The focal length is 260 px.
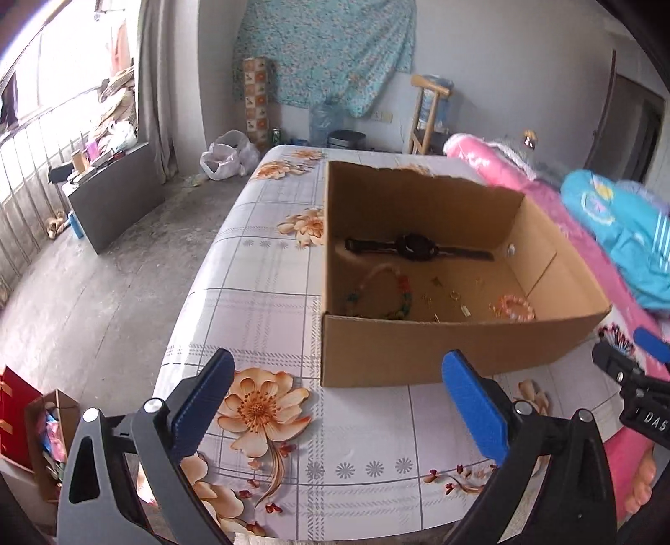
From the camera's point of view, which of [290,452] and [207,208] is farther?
[207,208]

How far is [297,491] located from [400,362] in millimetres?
134

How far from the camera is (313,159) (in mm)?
570

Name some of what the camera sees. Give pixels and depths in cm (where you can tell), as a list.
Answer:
- wooden chair (431,85): 75.5 cm
- multicolour bead bracelet (396,296)
- bag (29,424)
- open cardboard box (440,354)
- pink bead bracelet (513,308)
- table (251,294): 28.1 cm

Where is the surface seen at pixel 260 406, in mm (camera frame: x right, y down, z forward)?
(-65, 107, 199)

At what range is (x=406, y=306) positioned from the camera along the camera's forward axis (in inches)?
10.81

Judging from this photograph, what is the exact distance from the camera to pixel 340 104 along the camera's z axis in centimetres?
164.0

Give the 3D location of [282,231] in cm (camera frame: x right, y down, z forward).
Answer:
(-7.7, -7.4, 36.3)

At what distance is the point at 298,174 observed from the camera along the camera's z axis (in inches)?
19.67

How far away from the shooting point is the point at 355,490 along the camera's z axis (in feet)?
0.51

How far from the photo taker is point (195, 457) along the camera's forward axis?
0.15 m

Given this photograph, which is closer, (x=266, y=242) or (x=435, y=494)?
(x=435, y=494)

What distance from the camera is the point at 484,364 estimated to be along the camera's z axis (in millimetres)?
193

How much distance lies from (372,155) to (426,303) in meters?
0.50

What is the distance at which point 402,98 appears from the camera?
5.226 feet

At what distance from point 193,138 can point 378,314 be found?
178.7 centimetres

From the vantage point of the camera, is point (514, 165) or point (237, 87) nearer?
point (514, 165)

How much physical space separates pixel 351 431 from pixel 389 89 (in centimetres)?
215.1
